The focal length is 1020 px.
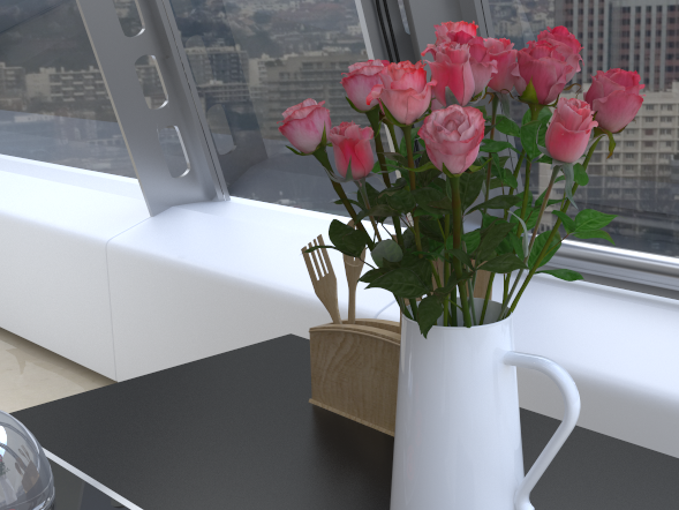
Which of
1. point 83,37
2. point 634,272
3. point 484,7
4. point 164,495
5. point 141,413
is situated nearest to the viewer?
point 164,495

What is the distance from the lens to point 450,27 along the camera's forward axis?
1059mm

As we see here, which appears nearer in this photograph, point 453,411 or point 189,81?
point 453,411

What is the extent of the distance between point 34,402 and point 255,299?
1.31 meters

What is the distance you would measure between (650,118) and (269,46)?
4.98 feet

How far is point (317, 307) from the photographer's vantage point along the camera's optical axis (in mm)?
3099

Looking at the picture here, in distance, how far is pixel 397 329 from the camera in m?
1.54

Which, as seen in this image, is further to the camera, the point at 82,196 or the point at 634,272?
the point at 82,196

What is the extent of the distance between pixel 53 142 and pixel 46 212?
2.80ft

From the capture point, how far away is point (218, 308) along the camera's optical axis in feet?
11.5

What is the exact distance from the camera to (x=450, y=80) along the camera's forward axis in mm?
955

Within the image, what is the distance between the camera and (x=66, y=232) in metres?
4.30

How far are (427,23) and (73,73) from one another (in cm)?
253

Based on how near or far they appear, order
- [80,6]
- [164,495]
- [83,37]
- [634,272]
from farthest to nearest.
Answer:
[83,37]
[80,6]
[634,272]
[164,495]

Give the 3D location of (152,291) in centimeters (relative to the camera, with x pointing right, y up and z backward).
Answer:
(-69, -13, -383)

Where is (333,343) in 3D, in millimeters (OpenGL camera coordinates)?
(-9, -137, -1589)

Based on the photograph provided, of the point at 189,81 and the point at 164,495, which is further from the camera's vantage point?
the point at 189,81

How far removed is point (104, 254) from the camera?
4068 millimetres

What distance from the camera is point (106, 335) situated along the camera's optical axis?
4169mm

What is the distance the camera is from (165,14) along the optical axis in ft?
13.1

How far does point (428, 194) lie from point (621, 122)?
22cm

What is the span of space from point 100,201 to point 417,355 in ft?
11.9

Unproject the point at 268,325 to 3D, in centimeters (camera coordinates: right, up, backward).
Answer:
(-23, -23, -331)
